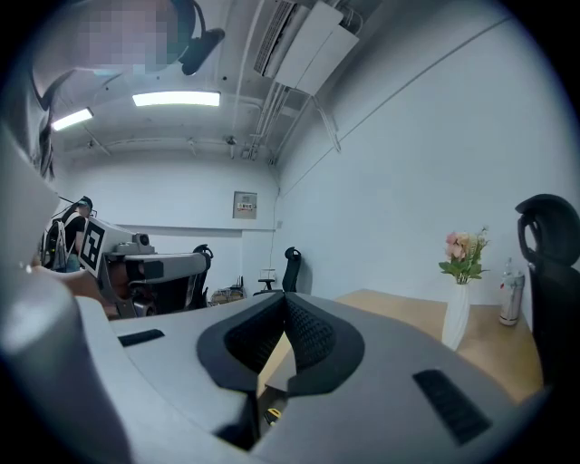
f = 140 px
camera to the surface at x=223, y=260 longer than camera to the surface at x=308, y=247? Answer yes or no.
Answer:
yes
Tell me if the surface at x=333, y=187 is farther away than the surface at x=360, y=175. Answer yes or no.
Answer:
yes
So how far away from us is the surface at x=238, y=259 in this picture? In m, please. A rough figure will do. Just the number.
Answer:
2.6
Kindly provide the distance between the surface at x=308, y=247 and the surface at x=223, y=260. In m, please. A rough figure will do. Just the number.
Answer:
1.7
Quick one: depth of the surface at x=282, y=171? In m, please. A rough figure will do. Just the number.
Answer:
2.9
